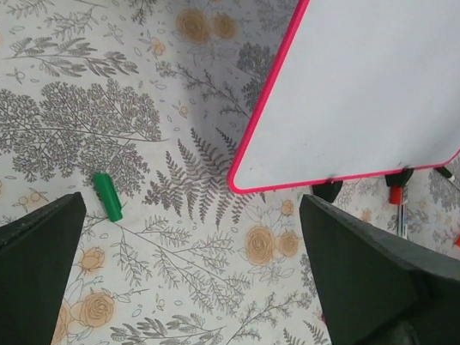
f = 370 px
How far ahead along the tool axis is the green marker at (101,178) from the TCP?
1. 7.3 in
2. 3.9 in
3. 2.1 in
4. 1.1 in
2

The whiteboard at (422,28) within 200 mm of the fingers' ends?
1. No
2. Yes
1

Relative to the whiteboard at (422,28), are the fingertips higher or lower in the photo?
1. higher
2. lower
2

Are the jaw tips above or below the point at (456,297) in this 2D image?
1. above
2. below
1

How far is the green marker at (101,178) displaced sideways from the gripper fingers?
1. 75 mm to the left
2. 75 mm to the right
1

